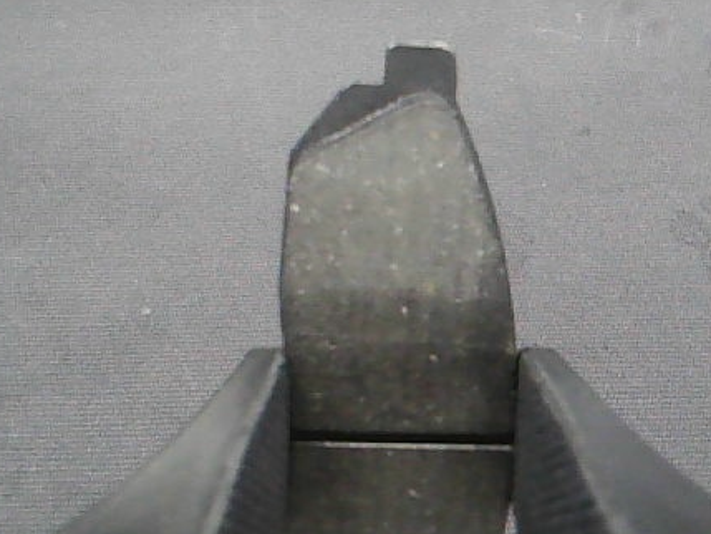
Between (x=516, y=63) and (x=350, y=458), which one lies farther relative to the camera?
(x=516, y=63)

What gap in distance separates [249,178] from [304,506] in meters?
0.329

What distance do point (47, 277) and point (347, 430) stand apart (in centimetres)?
32.5

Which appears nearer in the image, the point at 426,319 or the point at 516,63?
the point at 426,319

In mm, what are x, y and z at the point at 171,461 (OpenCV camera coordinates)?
(-19, 20, 88)

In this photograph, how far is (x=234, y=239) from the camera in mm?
415

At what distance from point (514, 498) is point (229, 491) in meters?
0.048

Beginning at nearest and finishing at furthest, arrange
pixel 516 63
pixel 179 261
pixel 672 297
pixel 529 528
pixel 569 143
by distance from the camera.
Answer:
1. pixel 529 528
2. pixel 672 297
3. pixel 179 261
4. pixel 569 143
5. pixel 516 63

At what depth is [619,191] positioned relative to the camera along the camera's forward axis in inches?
16.45

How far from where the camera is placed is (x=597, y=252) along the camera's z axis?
39.7 cm

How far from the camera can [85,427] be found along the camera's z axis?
36.2cm

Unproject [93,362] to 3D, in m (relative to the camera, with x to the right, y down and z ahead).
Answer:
(-0.116, 0.042, 0.380)

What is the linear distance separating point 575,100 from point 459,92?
6.7cm

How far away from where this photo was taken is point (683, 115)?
447 millimetres

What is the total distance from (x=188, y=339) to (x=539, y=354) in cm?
29.1

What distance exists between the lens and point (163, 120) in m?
0.467

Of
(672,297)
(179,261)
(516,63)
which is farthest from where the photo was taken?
(516,63)

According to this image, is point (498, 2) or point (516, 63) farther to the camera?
point (498, 2)

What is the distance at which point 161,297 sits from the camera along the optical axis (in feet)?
1.305

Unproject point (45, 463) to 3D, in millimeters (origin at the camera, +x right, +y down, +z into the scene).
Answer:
(-126, 80, 354)

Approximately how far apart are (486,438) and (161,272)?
12.16 inches

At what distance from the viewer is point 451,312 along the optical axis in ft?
0.381

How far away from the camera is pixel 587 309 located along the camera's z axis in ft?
1.245
